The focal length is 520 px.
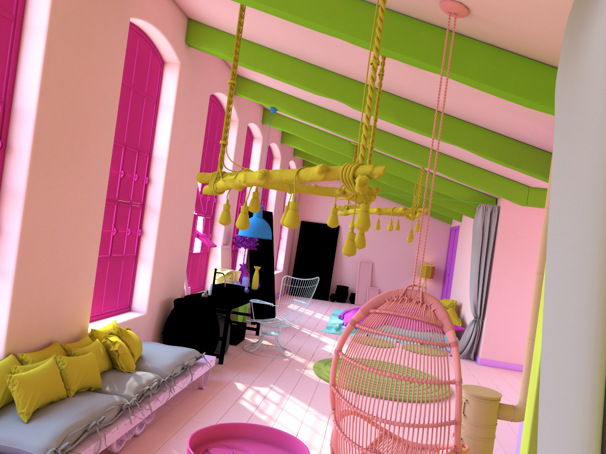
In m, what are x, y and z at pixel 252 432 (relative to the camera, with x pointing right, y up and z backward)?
(-0.40, -1.60, -4.21)

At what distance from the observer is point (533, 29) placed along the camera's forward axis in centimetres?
317

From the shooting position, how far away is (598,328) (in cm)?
134

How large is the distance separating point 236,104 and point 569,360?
24.6 feet

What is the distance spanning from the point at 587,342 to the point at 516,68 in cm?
271

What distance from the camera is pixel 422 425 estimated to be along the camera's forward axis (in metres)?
2.89

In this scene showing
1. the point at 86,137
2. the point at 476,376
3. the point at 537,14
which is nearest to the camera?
the point at 537,14

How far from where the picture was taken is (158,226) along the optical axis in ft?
19.6

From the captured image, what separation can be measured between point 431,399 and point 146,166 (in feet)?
14.5

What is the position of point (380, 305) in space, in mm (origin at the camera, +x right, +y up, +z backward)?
(481, -455, -3272)

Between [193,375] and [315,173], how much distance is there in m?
3.03

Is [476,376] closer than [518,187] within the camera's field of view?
No

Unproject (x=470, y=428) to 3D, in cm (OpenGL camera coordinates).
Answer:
(127, -149, -399)

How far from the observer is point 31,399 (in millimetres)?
3313

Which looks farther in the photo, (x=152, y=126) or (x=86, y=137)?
(x=152, y=126)

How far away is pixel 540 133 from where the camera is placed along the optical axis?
499 cm

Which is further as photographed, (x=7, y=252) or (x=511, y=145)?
(x=511, y=145)

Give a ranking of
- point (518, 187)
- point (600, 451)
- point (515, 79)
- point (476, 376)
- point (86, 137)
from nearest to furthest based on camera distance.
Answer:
point (600, 451)
point (515, 79)
point (86, 137)
point (518, 187)
point (476, 376)

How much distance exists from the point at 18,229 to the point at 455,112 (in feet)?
13.6

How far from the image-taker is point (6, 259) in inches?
146

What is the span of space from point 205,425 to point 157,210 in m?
2.47

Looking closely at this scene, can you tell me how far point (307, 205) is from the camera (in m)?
15.6

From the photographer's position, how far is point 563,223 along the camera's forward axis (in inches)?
55.8
